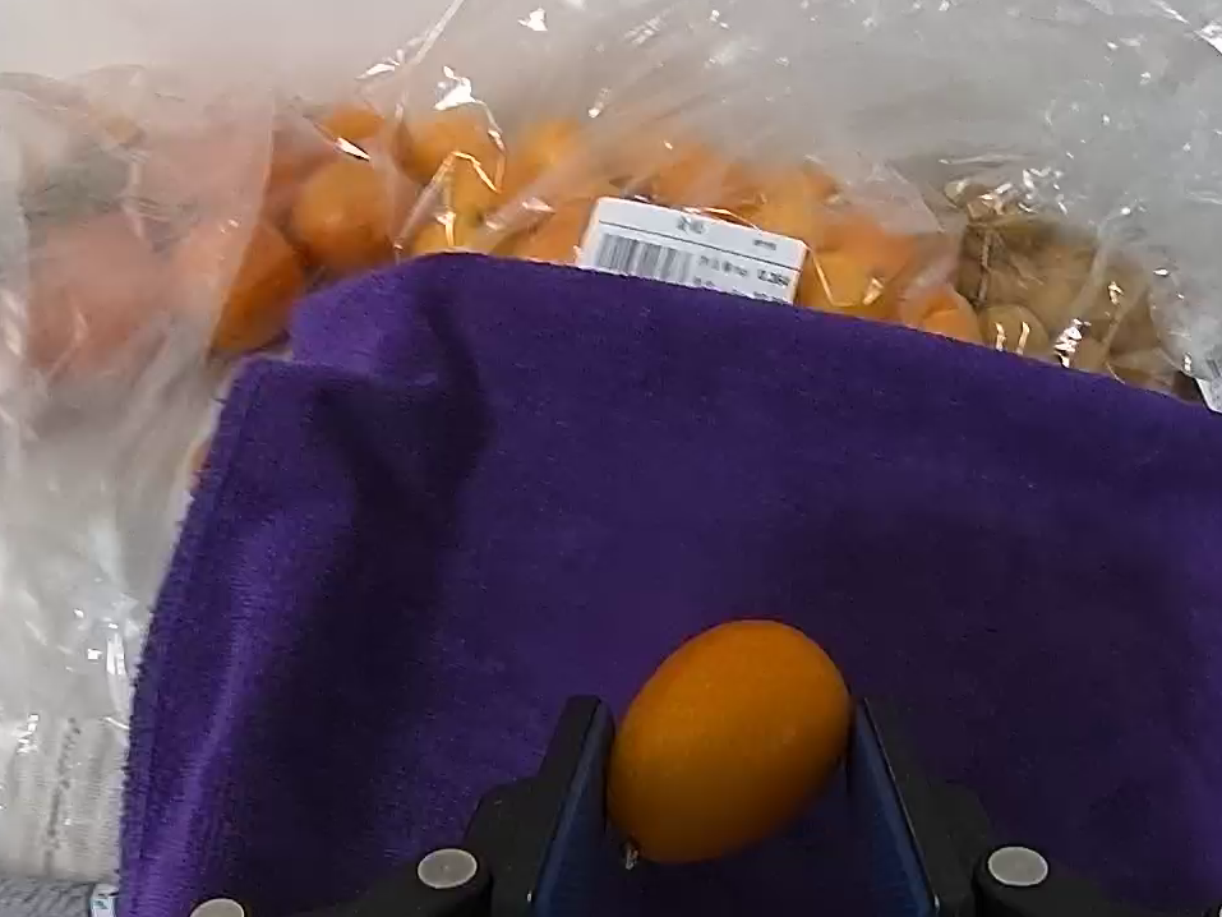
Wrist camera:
| the small orange fruit located at (738, 729) physical width (millimeters) | 41 |
| shallower of the small orange fruit located at (738, 729) and the purple cloth located at (503, 482) | small orange fruit |
